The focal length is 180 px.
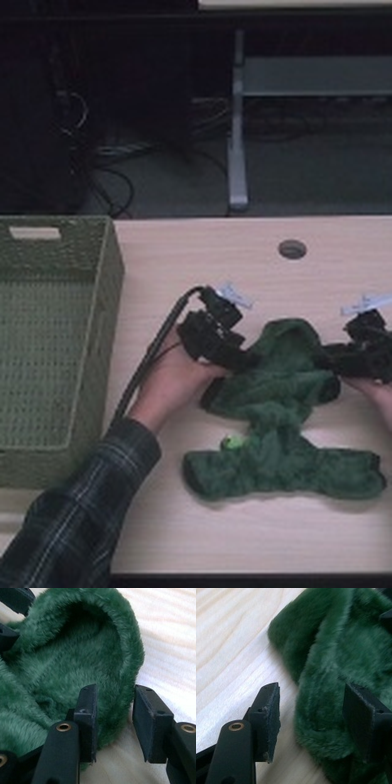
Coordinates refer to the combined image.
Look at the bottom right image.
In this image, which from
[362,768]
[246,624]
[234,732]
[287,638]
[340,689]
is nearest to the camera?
[234,732]

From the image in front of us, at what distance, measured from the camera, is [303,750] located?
0.387 feet

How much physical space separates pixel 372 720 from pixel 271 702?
0.141 ft

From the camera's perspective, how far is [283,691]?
5.19 inches

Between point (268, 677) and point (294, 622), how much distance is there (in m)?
0.044

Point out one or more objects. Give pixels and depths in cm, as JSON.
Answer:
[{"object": "fur", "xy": [352, 649], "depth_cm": 13.6}]

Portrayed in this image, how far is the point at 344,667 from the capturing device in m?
0.120

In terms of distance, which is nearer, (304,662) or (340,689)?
(340,689)

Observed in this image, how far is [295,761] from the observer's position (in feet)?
0.377

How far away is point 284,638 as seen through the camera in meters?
0.131

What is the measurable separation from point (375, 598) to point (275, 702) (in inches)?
4.52

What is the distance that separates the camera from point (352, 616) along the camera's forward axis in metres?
0.141

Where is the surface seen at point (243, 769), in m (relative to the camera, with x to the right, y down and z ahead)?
(-0.014, 0.023, 0.049)

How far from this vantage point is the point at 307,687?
0.111 meters

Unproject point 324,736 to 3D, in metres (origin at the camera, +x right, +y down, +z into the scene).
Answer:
(0.018, 0.030, 0.105)

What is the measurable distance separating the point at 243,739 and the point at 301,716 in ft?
0.181

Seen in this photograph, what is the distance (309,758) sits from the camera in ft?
0.382

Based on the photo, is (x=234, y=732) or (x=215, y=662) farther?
(x=215, y=662)
